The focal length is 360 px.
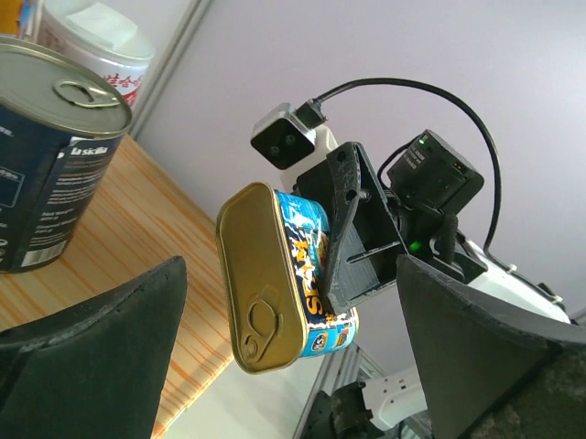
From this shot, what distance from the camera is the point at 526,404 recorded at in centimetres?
6.7

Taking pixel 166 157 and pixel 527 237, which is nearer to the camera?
pixel 527 237

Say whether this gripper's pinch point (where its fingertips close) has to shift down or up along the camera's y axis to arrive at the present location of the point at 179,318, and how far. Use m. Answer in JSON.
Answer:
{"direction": "down", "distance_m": 0.020}

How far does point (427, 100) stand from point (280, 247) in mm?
620

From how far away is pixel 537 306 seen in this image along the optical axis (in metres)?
0.399

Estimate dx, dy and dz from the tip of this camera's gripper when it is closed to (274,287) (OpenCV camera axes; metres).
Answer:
(-0.009, 0.017, 0.039)

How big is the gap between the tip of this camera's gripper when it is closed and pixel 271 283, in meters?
0.044

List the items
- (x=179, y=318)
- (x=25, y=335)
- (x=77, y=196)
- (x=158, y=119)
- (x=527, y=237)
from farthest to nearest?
1. (x=158, y=119)
2. (x=527, y=237)
3. (x=77, y=196)
4. (x=179, y=318)
5. (x=25, y=335)

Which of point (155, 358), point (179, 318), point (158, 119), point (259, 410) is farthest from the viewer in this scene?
point (158, 119)

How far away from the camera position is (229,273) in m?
0.211

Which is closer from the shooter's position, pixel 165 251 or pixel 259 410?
pixel 165 251

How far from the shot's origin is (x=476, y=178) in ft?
1.003

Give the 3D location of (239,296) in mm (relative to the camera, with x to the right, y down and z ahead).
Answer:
(-32, 44, 205)

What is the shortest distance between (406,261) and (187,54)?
2.758 feet

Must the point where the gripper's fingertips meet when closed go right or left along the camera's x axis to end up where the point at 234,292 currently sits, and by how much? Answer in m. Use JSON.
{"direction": "left", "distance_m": 0.033}

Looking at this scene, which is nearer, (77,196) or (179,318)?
(179,318)

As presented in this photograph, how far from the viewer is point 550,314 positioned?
40.9 centimetres

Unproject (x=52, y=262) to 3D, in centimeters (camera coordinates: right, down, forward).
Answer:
(-15.5, 2.7, 22.5)

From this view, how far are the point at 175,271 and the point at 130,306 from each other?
0.037m

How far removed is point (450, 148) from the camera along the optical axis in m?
0.302

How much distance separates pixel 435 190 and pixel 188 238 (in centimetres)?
21.8

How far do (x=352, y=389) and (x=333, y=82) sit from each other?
583 millimetres

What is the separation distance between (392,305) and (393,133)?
0.399m

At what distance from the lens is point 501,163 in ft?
2.232

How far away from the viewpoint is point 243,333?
20.0 centimetres

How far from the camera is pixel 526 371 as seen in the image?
0.216 ft

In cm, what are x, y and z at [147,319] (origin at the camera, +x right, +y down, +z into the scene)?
(-4.6, 3.1, 11.0)
